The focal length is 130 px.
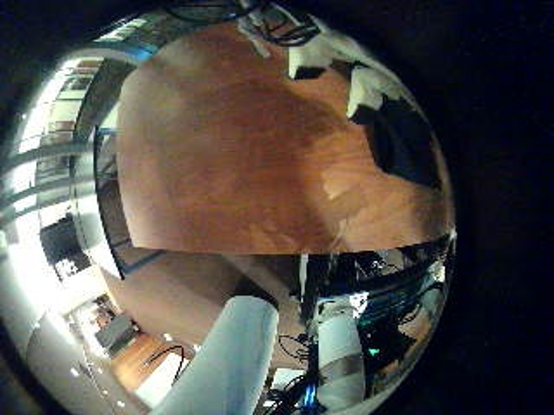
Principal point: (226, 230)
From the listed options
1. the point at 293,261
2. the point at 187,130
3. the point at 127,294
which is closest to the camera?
the point at 187,130

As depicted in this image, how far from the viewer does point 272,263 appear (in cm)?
95.0

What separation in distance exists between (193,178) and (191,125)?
91 millimetres

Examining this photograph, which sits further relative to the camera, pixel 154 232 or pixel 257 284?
pixel 257 284

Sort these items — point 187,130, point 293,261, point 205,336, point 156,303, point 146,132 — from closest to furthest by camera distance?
point 187,130
point 146,132
point 293,261
point 205,336
point 156,303

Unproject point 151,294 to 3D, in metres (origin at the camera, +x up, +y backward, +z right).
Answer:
(-1.181, -2.005, -1.341)

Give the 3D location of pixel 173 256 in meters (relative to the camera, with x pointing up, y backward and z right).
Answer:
(-0.304, -1.395, -0.582)

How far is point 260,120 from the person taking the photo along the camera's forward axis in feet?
0.44

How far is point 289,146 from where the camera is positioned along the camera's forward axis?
132mm

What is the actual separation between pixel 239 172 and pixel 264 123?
0.07 meters

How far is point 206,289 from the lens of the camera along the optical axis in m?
1.33

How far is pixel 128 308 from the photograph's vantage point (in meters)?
3.33

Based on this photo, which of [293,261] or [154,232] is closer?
[154,232]

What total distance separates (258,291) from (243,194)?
1.11m

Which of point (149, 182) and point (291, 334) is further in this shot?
point (291, 334)

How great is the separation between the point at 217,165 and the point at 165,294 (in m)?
2.14

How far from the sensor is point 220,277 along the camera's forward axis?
1.20 metres

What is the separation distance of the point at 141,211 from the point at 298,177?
0.32m

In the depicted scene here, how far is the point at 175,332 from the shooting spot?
222.4 centimetres

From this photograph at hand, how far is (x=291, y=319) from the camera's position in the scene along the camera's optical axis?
103.3 centimetres

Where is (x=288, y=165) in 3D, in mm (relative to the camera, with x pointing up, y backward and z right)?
(81, -140, 78)

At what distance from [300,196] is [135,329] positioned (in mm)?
6554

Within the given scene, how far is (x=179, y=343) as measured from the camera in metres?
2.45
